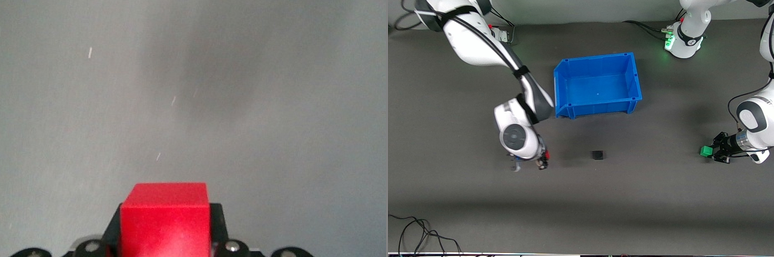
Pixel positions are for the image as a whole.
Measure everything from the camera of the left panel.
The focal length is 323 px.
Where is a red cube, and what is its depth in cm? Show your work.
Position in the image: (164, 238)
Endpoints: (119, 237), (211, 237)
Apparent size = 211 − 119 = 92 px
Physical size ≈ 3.6 cm
Distance from the camera = focal length × physical size / apparent size = 323 × 3.6 / 92 = 12.6 cm
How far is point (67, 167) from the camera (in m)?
0.245
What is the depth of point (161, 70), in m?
0.238
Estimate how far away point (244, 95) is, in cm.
24.5
